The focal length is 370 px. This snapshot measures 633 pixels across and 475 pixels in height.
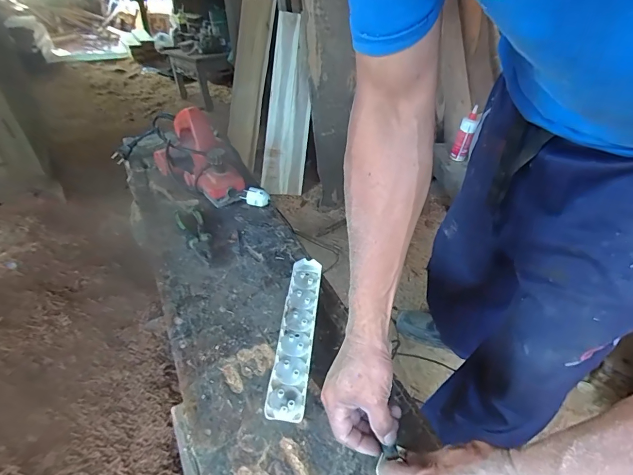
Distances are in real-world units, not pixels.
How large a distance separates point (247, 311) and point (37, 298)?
27.46 inches

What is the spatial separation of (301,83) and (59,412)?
1336 mm

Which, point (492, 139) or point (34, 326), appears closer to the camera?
point (492, 139)

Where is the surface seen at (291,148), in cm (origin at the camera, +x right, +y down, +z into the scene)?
(-10.9, -39.2, 162.5)

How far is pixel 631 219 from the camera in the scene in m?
0.39

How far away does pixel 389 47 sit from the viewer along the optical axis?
301 mm

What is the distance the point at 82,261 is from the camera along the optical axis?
3.881 ft

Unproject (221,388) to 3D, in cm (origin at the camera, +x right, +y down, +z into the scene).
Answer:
(-12.0, 19.2, 47.4)

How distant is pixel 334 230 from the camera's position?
152.5cm

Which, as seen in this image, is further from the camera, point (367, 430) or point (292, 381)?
point (292, 381)

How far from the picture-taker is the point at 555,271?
46.8cm

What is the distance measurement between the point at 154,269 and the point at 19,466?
651 mm

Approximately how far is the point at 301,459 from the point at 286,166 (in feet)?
4.49

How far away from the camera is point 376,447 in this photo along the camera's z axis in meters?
0.39

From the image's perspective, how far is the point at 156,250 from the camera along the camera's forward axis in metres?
0.71

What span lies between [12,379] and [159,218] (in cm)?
40.3

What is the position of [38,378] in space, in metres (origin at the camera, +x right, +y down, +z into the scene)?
(-0.557, 0.281, 0.757)

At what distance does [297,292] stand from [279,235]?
164 mm

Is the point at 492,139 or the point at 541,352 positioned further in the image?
the point at 492,139

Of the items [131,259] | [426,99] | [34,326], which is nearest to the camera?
[426,99]

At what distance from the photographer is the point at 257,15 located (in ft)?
5.11

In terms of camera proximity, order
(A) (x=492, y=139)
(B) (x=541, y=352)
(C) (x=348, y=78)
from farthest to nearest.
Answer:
(C) (x=348, y=78) > (A) (x=492, y=139) > (B) (x=541, y=352)

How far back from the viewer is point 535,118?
43.6cm
